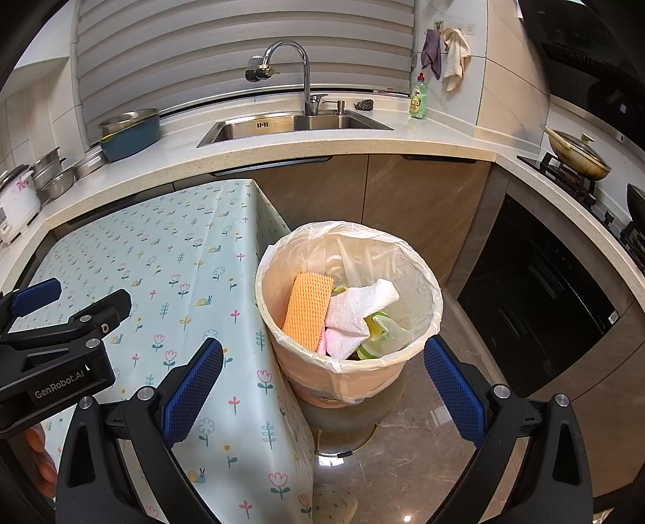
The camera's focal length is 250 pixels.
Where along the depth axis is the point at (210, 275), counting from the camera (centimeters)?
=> Estimated at 31 centimetres.
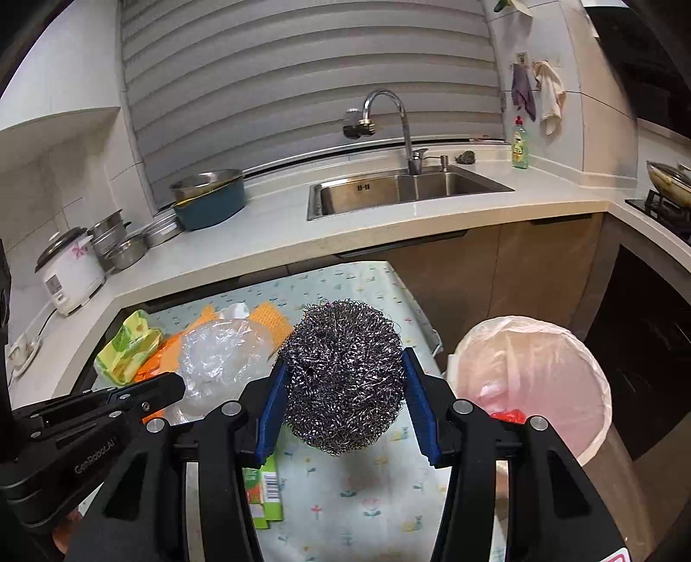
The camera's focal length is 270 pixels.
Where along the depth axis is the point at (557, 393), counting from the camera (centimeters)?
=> Estimated at 32 centimetres.
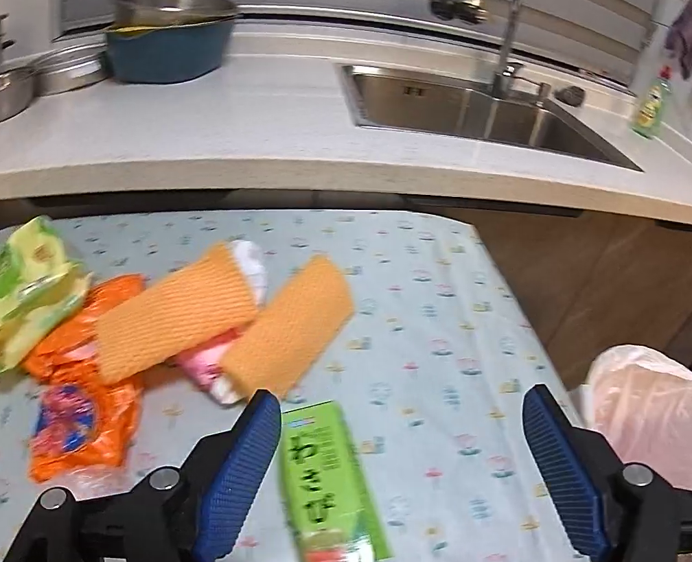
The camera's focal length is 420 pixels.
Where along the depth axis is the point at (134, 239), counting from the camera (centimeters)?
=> Estimated at 45 centimetres.
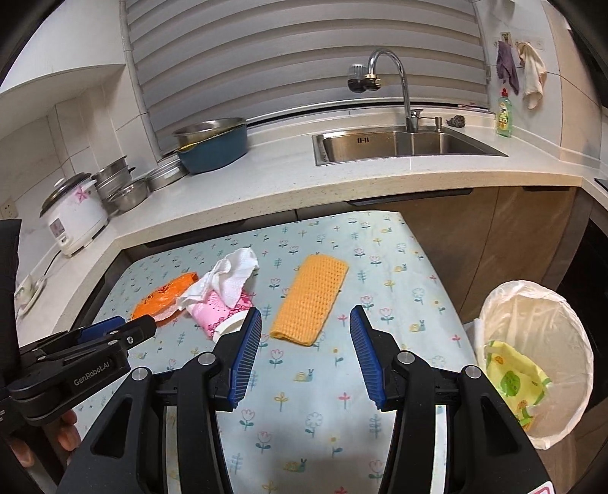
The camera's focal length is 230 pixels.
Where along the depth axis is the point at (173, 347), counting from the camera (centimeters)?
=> Estimated at 28 centimetres.
